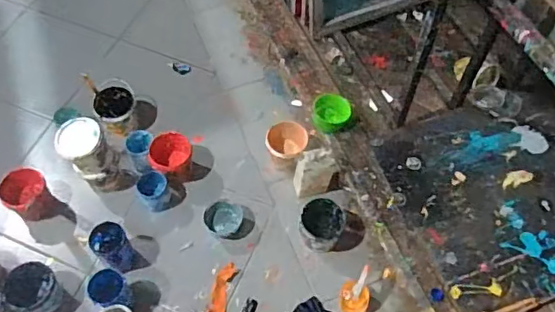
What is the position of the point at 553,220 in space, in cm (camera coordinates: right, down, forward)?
(77.9, 18.2, 151.8)

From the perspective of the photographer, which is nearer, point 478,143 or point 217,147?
point 478,143

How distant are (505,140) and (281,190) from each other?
0.698 metres

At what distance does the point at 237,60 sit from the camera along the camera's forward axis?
6.540 feet

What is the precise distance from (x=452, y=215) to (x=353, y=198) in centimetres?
29.1

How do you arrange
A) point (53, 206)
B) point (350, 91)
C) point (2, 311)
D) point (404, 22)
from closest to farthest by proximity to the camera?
point (2, 311) → point (53, 206) → point (350, 91) → point (404, 22)

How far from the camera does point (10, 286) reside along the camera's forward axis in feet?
4.588

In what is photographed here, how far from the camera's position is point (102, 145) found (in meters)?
1.555

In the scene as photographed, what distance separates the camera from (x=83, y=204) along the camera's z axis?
5.212ft

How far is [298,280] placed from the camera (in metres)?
1.514

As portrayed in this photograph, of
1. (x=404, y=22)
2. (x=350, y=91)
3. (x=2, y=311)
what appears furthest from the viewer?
(x=404, y=22)

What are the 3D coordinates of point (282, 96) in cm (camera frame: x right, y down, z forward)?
(1.7, -21.6, 195.4)

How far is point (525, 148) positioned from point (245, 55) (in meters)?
1.014

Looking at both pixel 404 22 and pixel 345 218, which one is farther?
pixel 404 22

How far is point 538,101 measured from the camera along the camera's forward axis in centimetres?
171.1

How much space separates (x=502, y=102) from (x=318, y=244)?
756mm

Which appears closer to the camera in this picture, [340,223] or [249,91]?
[340,223]

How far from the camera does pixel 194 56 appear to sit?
1.962 meters

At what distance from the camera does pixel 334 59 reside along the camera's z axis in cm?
184.6

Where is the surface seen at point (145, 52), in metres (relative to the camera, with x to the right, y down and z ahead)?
(-0.486, -0.382, 1.983)

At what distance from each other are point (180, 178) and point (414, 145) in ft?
2.357

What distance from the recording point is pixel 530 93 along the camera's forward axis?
1739 millimetres

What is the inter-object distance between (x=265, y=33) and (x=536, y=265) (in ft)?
3.909
